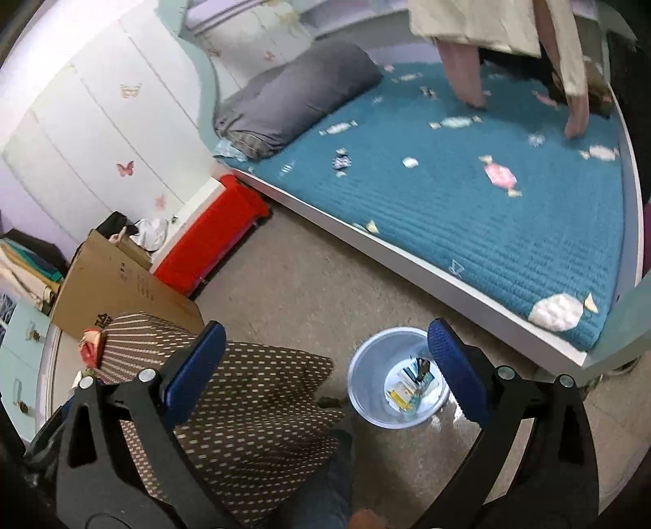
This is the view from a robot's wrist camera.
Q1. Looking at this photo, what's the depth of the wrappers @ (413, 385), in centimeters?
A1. roughly 68.1 centimetres

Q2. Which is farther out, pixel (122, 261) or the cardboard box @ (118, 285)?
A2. pixel (122, 261)

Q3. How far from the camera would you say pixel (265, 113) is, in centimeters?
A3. roughly 101.5 centimetres

